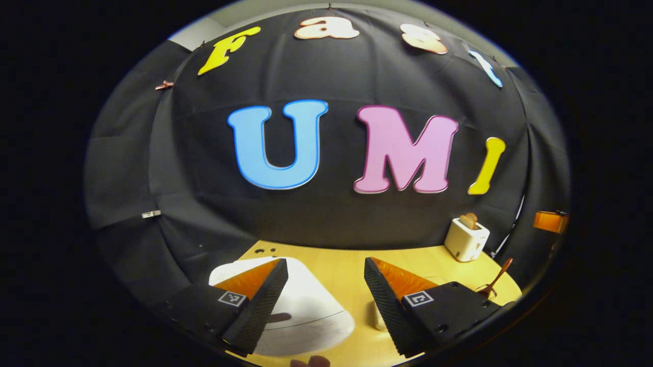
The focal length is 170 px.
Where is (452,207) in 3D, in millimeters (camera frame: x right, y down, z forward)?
(499, 83, 503)

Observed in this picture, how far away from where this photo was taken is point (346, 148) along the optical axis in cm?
46.1

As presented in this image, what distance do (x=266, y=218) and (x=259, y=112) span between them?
1.404 feet

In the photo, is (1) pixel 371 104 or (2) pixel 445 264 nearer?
(1) pixel 371 104

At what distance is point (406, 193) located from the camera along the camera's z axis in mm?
500

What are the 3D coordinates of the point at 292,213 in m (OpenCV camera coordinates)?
(-0.120, 0.098, 0.562)

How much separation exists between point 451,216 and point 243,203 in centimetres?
83.6

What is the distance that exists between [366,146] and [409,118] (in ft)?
0.561

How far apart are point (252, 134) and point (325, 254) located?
0.604 m

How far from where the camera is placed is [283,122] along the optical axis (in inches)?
17.46

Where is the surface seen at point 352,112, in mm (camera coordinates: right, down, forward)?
(75, -247, 418)

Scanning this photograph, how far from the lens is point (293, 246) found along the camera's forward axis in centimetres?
69.3

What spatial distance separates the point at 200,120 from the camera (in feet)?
1.462

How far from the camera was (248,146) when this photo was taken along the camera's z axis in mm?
476

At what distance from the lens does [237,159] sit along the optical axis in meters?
0.495

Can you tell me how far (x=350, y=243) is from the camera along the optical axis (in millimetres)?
606

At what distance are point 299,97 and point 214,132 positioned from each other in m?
0.341

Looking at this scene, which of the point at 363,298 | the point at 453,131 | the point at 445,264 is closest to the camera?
the point at 453,131

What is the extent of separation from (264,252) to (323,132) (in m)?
0.610

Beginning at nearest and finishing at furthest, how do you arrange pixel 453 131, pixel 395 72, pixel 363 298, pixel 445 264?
pixel 395 72
pixel 453 131
pixel 363 298
pixel 445 264

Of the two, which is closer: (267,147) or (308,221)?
(267,147)

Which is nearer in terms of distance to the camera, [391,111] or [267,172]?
[391,111]

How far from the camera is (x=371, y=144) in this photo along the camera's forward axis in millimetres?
444
